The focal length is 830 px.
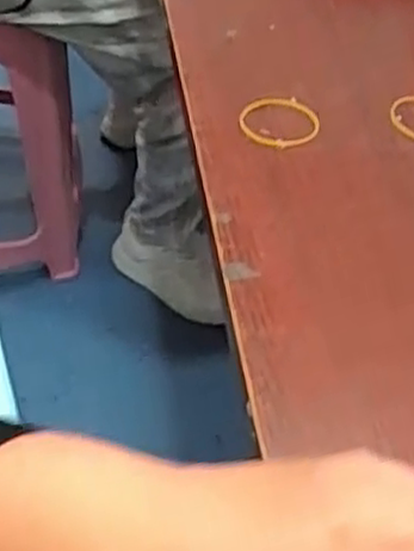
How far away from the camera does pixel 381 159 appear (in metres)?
0.474

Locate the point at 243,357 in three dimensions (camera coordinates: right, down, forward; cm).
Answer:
(1.6, 3.5, 36.4)

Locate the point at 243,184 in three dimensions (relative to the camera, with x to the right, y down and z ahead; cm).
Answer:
(2.0, -5.0, 44.8)

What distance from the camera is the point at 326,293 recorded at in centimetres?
39.4

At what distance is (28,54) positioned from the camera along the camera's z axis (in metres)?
1.087

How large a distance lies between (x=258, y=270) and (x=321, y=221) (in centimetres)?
5.1

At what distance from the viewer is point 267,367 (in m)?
0.363

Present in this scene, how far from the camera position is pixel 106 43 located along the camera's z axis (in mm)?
1038

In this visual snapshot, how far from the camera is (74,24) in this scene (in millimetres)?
1026

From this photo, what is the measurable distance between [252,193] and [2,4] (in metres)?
0.692

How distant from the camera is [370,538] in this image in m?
0.209

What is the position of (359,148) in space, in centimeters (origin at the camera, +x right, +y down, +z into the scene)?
(9.0, -7.5, 47.9)

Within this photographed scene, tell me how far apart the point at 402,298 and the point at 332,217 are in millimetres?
60

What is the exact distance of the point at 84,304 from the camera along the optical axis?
57.66 inches

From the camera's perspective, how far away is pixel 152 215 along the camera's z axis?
4.232 ft
